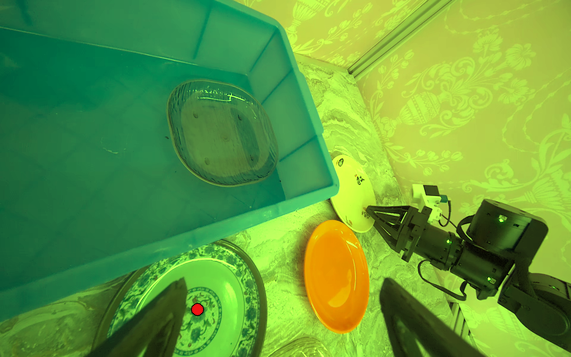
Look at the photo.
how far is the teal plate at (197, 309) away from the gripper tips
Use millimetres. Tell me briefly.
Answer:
Distance is 160mm.
